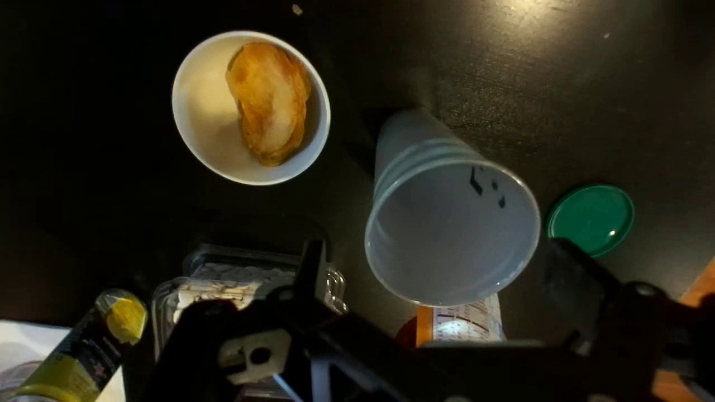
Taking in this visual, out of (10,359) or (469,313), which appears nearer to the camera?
(469,313)

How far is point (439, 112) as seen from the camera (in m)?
0.370

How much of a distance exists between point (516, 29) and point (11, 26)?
0.408 metres

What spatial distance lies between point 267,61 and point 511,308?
0.380m

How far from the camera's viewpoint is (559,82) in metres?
0.359

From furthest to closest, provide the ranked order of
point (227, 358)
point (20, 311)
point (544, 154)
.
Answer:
point (20, 311), point (544, 154), point (227, 358)

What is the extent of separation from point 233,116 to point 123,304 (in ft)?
0.799

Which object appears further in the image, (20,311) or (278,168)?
(20,311)

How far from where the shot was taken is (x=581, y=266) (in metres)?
0.134

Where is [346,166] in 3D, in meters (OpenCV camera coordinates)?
(-0.013, -0.036, 0.393)

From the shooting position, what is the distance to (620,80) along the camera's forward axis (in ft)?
1.178

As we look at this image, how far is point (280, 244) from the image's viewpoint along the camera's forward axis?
434 mm

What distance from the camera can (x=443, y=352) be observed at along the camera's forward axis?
0.304 ft

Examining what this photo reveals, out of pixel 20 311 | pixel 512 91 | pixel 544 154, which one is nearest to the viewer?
pixel 512 91

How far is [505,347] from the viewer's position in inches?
3.76

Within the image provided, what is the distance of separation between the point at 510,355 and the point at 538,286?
0.416 meters

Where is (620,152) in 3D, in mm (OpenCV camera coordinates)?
(249, -49, 391)

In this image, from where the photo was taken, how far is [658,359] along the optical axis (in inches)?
3.31

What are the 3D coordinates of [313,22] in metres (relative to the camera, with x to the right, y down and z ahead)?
(-0.038, -0.147, 0.332)

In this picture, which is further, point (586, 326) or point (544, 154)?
point (544, 154)

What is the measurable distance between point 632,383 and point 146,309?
48.8 cm

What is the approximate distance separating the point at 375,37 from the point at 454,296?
21.8cm

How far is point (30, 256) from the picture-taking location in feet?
1.420
